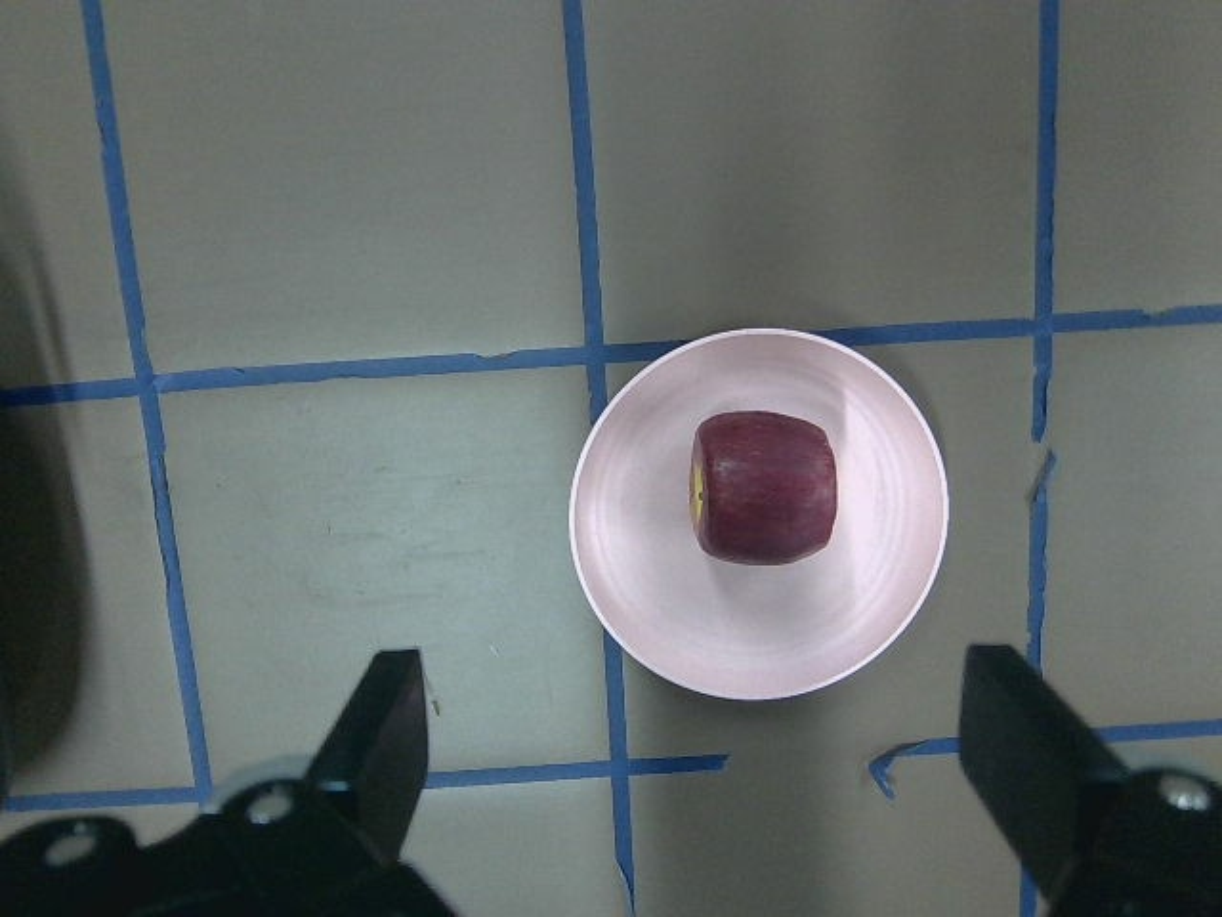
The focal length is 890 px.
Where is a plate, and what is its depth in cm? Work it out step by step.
Pixel: (722, 629)
Edge pixels: (569, 513), (948, 513)
Size in the image = 948 - 569 = 379 px
Actual size ≈ 19.5 cm
Depth = focal length * actual size / size in the image = 890 * 19.5 / 379 = 45.8 cm
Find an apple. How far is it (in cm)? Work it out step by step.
Pixel: (760, 486)
Edge pixels: (763, 411), (763, 564)
Size in the image = 564 - 411 = 153 px
Actual size ≈ 7.2 cm
Depth = focal length * actual size / size in the image = 890 * 7.2 / 153 = 41.9 cm
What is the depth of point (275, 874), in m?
0.09
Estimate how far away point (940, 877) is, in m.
0.53
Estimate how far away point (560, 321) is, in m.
0.47
